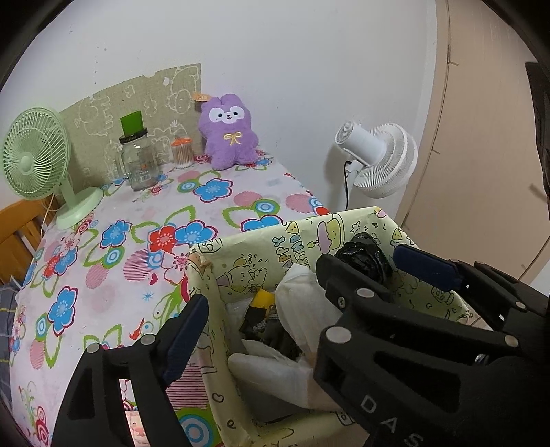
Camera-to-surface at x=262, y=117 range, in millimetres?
572 millimeters
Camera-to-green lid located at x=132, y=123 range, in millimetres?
327 millimeters
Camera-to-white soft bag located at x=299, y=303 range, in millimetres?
121 millimeters
